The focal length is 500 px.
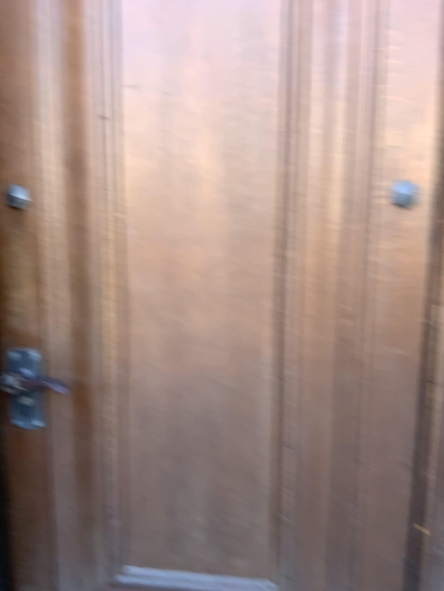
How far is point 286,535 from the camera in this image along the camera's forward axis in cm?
127

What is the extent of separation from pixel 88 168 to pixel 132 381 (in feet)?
1.79

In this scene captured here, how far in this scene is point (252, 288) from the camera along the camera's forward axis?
1.22 meters

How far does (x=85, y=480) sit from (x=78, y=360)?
0.33m

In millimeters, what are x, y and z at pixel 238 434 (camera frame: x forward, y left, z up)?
(1272, -39, -359)

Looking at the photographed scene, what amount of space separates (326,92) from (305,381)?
0.67 m

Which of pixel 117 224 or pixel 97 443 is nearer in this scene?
pixel 117 224

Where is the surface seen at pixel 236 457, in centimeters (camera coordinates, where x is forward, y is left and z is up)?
(128, -3, -42)

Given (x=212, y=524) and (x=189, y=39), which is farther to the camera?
(x=212, y=524)

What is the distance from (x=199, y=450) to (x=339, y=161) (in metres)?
0.80

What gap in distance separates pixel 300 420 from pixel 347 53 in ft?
2.82

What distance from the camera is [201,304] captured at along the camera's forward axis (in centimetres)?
124

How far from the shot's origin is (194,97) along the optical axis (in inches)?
46.2

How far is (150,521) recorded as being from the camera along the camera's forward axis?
133cm

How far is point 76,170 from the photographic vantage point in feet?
4.07

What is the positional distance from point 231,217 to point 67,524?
946 millimetres

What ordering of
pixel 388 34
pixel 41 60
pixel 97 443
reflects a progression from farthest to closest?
pixel 97 443, pixel 41 60, pixel 388 34

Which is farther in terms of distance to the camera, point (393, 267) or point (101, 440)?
point (101, 440)

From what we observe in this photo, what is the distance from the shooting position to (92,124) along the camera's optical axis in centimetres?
120

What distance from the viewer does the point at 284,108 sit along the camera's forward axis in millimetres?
1138

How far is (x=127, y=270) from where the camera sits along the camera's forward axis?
4.08 ft

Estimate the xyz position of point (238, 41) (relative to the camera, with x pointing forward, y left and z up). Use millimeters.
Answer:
(1142, -35, 579)

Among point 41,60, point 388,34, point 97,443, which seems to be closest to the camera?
point 388,34
